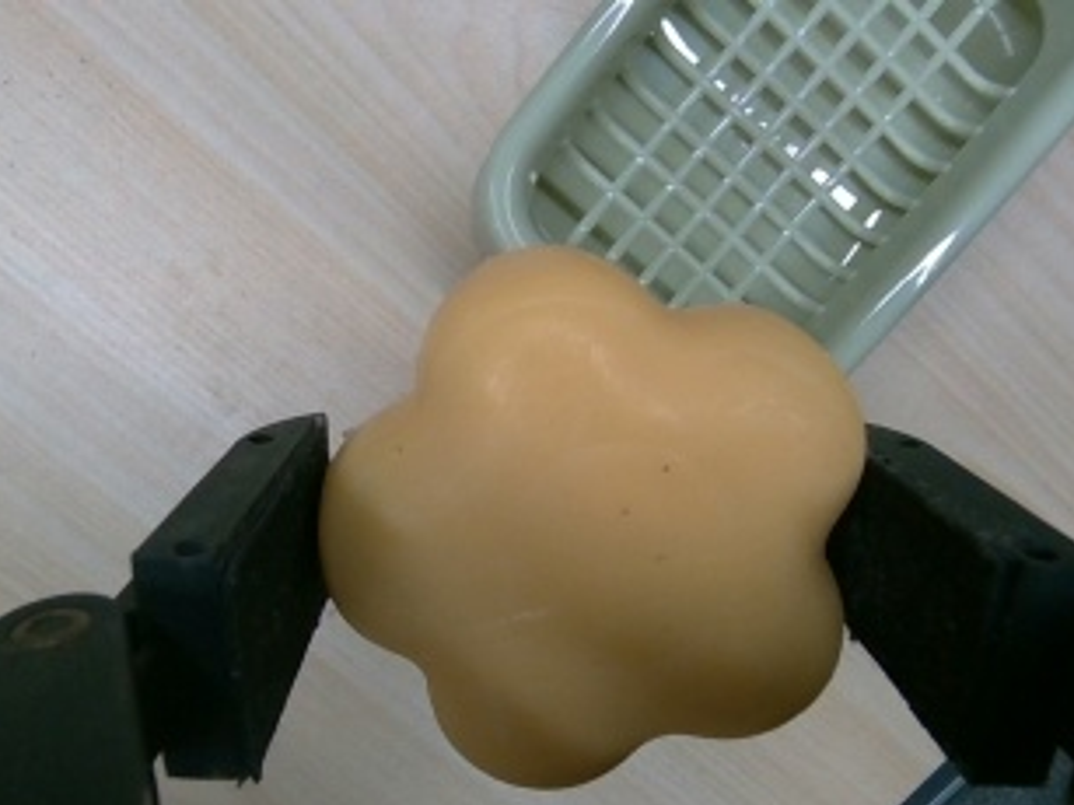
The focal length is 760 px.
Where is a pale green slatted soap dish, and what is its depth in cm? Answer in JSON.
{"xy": [771, 148], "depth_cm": 17.4}
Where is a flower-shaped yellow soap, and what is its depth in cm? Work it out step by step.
Location: (582, 502)
Endpoints: (514, 782), (665, 309)
Apparent size = √((665 − 514)² + (782 − 309)²) = 497 px
Actual size ≈ 5.0 cm
Distance = focal length × actual size / apparent size = 760 × 5.0 / 497 = 7.6 cm
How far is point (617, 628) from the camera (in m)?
0.073
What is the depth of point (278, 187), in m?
0.177
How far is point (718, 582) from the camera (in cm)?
7.1
